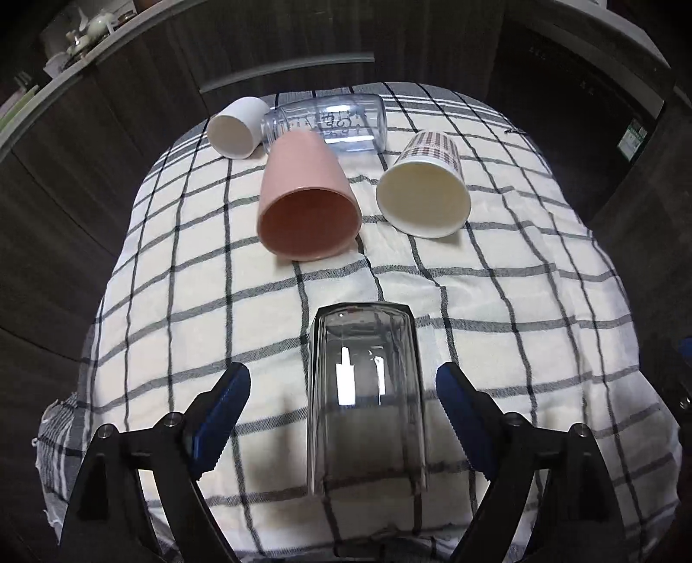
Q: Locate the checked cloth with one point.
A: [498, 347]
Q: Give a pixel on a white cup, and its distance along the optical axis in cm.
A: [236, 128], 24 cm
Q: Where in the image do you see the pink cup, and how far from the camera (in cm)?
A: [305, 204], 20 cm
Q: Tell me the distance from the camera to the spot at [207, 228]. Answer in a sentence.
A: The spot at [207, 228] lies at roughly 24 cm from the camera.
